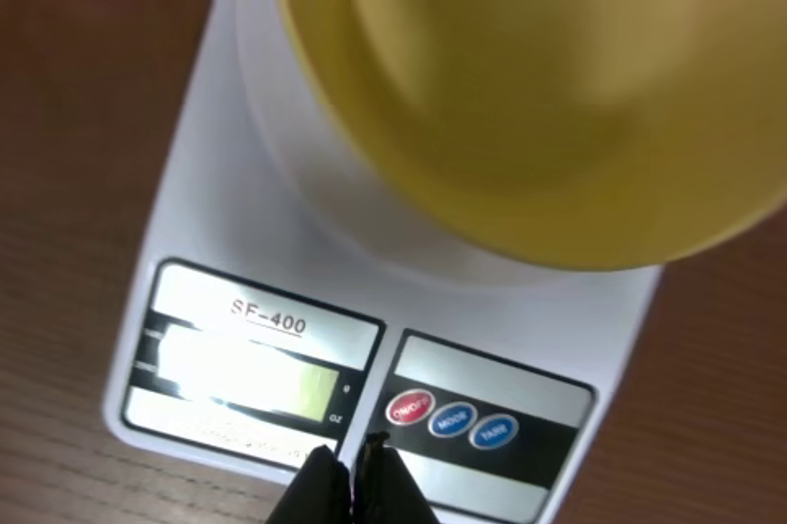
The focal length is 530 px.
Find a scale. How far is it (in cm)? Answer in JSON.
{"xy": [294, 348], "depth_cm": 15.7}
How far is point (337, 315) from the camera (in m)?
0.156
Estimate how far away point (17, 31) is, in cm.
15.6
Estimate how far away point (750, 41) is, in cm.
11.5
